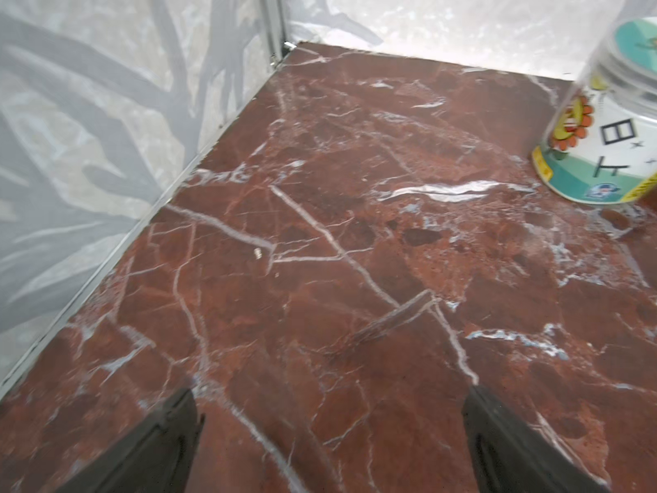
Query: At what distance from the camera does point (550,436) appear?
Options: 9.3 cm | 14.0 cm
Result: 14.0 cm
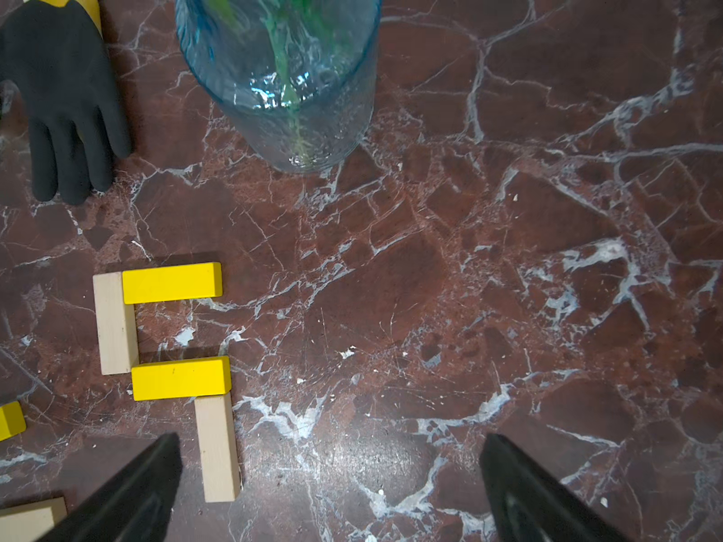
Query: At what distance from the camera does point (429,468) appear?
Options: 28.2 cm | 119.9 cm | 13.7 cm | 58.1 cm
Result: 28.2 cm
